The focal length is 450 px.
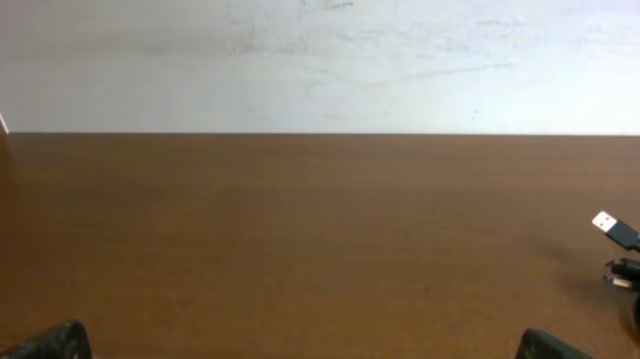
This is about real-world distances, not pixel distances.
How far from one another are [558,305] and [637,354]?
5.5 centimetres

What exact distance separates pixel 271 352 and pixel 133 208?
253 mm

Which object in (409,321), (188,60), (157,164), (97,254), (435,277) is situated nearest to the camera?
(409,321)

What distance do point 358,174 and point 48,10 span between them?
0.46 metres

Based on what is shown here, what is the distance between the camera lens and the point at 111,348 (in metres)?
0.30

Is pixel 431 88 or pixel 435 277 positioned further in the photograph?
pixel 431 88

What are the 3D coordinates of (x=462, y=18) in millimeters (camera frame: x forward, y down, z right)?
(544, -195, 172)

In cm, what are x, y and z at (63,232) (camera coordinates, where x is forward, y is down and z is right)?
(43.4, 5.3, -25.6)

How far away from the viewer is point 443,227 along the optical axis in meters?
0.42

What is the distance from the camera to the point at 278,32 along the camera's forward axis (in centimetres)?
57.1

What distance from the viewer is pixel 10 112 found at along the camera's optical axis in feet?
2.16

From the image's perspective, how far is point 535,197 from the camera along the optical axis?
0.47m

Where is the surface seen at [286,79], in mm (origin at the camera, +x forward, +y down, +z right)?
(600, -134, -45)

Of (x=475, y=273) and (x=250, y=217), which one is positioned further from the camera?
(x=250, y=217)

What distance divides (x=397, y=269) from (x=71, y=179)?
15.98 inches

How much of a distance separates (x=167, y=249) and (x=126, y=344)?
0.11 meters

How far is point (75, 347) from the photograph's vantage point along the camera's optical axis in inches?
3.43

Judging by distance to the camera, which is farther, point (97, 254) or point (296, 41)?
point (296, 41)

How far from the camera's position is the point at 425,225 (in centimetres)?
42.6

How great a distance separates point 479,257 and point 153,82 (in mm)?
481

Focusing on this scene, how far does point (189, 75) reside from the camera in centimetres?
60.8

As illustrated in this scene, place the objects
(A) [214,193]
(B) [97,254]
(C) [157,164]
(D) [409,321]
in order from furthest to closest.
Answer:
(C) [157,164]
(A) [214,193]
(B) [97,254]
(D) [409,321]

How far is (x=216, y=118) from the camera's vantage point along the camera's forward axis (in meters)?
0.64
